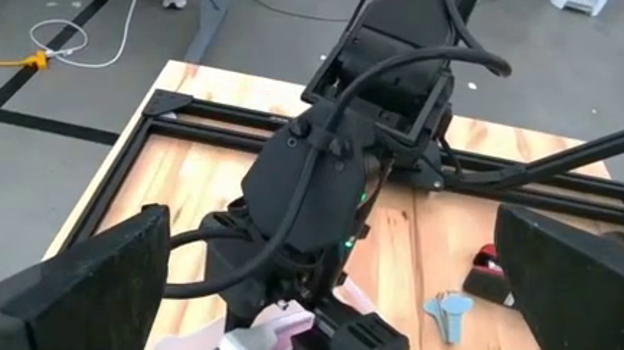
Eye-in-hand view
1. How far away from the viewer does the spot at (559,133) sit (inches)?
Its depth is about 90.8 in.
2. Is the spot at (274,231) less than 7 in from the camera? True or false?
False
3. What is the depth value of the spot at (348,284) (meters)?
About 0.480 m from the camera.
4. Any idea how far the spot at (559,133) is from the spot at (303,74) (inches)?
The distance is about 50.9 in.
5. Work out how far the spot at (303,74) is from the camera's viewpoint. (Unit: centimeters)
232.4 cm from the camera.
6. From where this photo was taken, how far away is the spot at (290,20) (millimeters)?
2679 mm from the camera.
